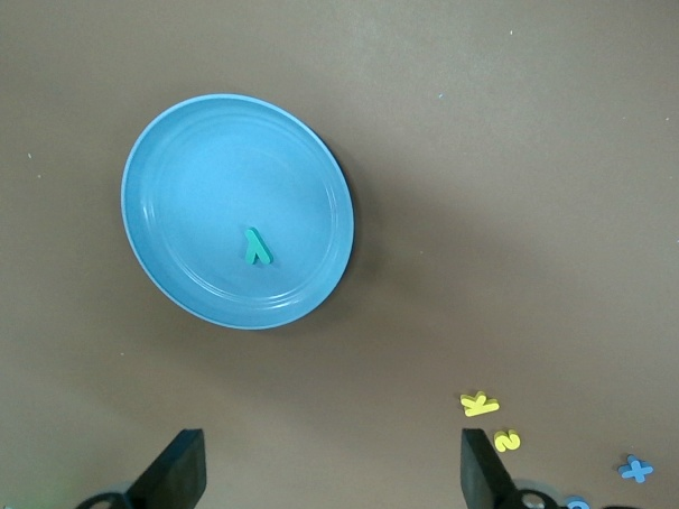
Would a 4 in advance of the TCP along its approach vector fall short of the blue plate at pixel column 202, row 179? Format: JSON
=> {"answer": true}
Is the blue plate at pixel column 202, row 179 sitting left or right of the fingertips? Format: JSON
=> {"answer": "left"}
